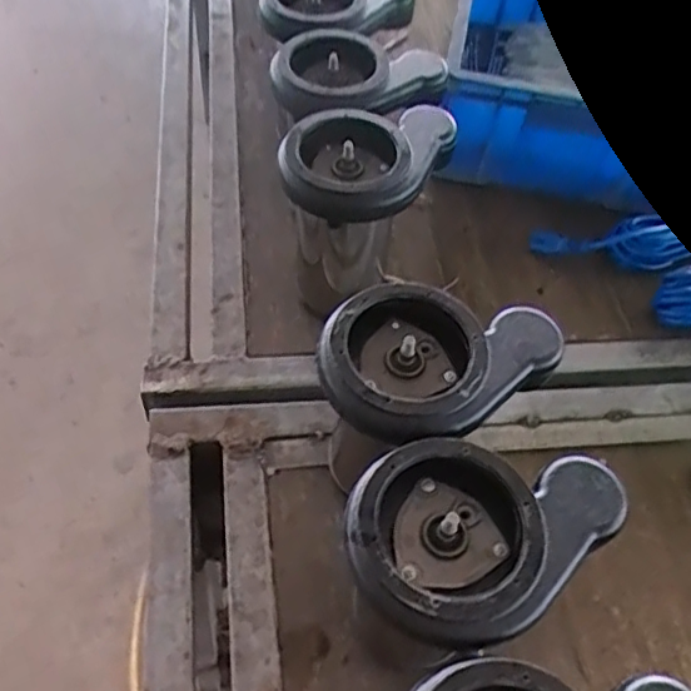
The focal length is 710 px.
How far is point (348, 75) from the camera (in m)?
0.675
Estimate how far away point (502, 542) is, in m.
0.413
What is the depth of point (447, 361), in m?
0.478
